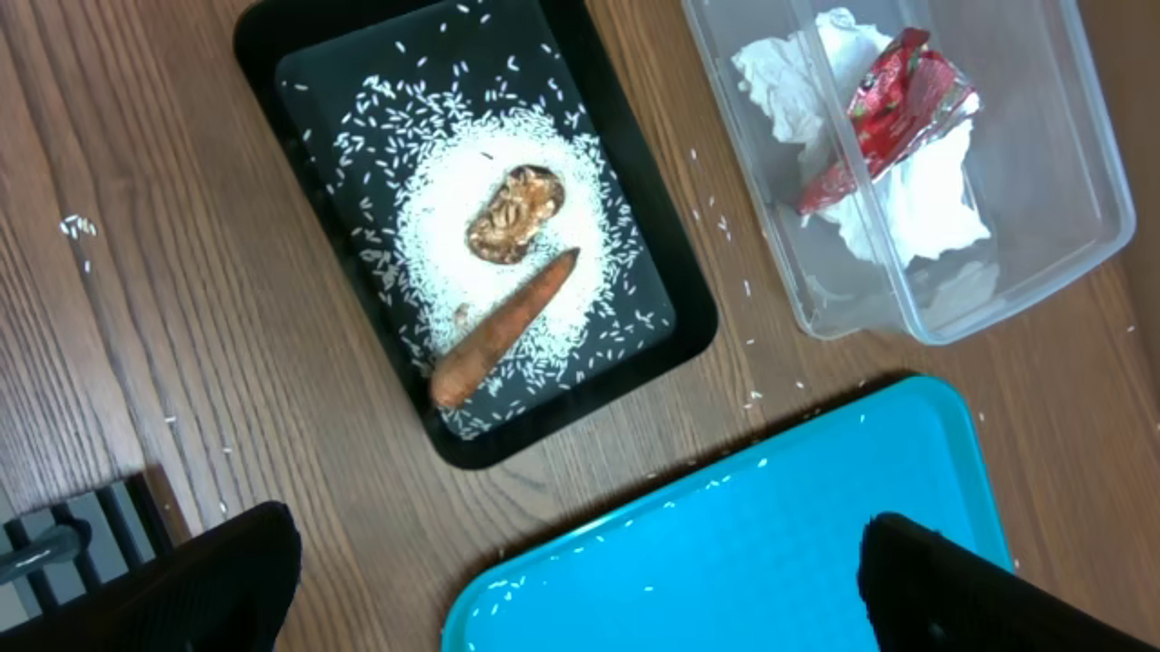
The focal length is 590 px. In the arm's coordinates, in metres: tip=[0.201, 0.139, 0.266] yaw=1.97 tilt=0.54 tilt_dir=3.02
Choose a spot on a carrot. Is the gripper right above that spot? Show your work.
Carrot: pixel (473, 359)
Spot straight below the gripper: (454, 387)
Offset right in the picture ≈ 0.011 m
Offset up in the picture ≈ 0.016 m
Picture right, in the arm's axes = (cos(yaw), sin(yaw)) = (cos(1.97), sin(1.97)) = (-0.389, 0.921)
Picture up, in the arm's axes = (-sin(yaw), cos(yaw)) = (-0.921, -0.389)
Move = offset right * picture right + offset up * picture up = 0.011 * (-0.389, 0.921) + 0.016 * (-0.921, -0.389) = (-0.019, 0.004) m
Target = tip + move = (0.201, 0.139) + (-0.019, 0.004) = (0.182, 0.143) m
Distance to move = sqrt((-0.019)^2 + 0.004^2) = 0.019 m
Lined up (within 0.02 m)? 0.019 < 0.02, so yes
